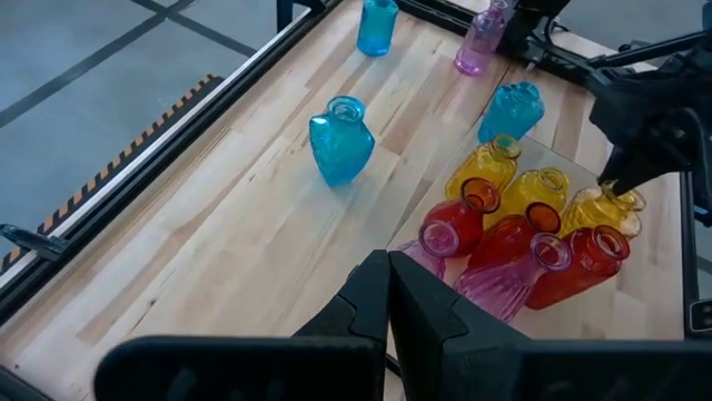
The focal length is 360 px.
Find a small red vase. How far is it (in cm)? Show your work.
Position in the image: (507, 237)
Edges: (468, 260), (557, 211)
Size in the image = √((557 − 468)² + (260 − 211)²) = 102 px
Physical size ≈ 11.7 cm
Distance = focal length × physical size / size in the image = 360 × 11.7 / 102 = 41.3 cm
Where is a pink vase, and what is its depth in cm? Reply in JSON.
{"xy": [497, 285], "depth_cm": 37.0}
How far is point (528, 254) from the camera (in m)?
0.33
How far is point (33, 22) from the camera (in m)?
1.80
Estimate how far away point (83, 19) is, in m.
1.87
